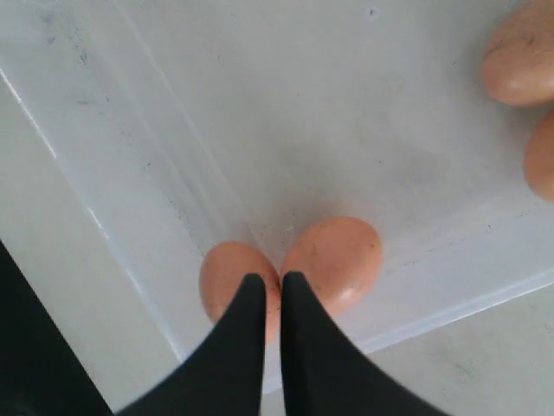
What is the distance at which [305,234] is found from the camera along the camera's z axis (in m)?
0.207

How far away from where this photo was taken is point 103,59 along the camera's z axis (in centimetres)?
25.3

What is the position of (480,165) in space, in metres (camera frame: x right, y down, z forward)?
(0.104, -0.013, 0.218)

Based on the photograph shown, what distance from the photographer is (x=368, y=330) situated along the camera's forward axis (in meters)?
0.246

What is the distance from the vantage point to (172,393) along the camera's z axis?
66 millimetres

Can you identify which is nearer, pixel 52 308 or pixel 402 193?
pixel 402 193

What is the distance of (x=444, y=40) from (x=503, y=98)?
5.1 centimetres

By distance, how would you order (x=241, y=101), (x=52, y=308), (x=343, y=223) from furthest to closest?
(x=52, y=308), (x=241, y=101), (x=343, y=223)

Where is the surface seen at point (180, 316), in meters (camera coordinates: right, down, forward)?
(-0.061, 0.081, 0.274)

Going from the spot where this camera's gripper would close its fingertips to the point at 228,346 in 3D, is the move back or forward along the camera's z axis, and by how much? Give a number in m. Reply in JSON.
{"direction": "back", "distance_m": 0.039}

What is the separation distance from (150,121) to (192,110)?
28mm

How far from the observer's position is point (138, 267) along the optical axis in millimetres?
274

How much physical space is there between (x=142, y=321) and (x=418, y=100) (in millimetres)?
217

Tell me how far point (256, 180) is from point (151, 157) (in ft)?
0.219

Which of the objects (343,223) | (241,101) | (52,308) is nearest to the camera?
(343,223)

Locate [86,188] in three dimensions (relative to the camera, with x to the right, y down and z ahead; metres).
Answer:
(-0.120, -0.001, 0.272)

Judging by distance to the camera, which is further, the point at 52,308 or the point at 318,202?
the point at 52,308

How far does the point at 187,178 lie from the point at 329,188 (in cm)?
8.4

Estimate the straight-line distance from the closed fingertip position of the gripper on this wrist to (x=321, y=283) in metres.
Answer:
0.077

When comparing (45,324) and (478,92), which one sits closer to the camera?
(478,92)

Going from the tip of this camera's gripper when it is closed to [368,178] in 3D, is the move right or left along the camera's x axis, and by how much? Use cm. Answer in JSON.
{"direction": "right", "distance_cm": 5.1}

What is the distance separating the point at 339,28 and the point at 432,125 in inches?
2.72

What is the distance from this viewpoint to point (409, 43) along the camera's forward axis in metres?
0.216

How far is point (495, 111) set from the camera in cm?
21.2

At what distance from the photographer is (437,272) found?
232 millimetres

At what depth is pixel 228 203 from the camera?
0.825 feet

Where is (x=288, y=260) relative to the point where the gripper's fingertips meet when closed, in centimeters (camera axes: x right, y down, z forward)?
(0.7, 0.3, 9.2)
